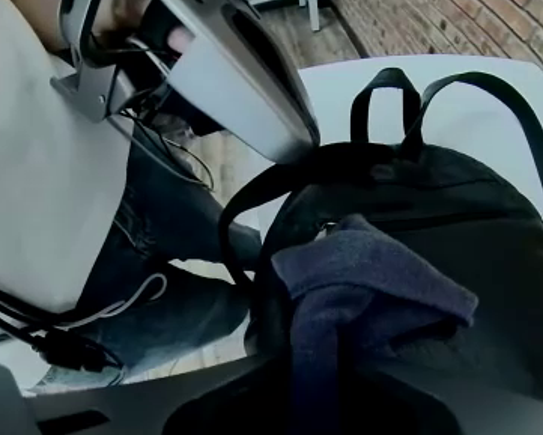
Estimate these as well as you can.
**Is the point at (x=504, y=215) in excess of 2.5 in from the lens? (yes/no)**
Yes.

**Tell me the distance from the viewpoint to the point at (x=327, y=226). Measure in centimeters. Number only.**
16.4

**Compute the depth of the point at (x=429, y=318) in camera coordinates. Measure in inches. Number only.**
3.6

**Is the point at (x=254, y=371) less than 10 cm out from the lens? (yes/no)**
Yes.

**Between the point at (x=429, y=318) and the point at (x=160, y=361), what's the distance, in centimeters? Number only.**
34.4

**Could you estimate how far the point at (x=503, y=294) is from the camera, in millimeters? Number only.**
95

